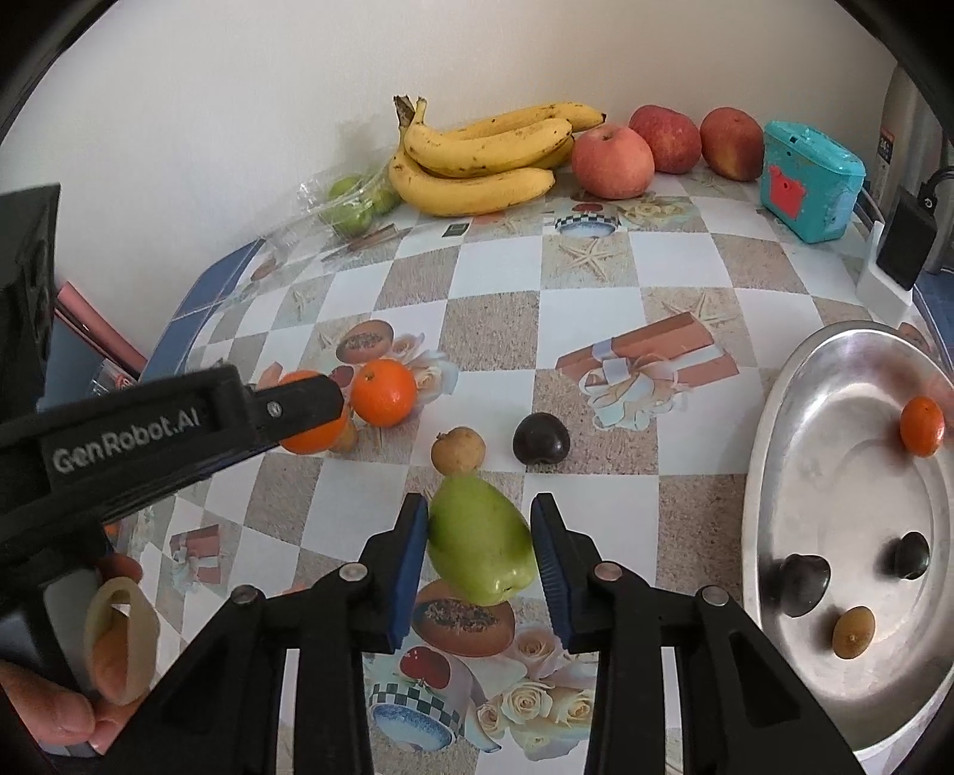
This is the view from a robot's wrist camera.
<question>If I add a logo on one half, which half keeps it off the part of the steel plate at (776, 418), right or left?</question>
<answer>left</answer>
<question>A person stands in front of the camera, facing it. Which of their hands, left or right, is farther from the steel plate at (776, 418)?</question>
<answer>right</answer>
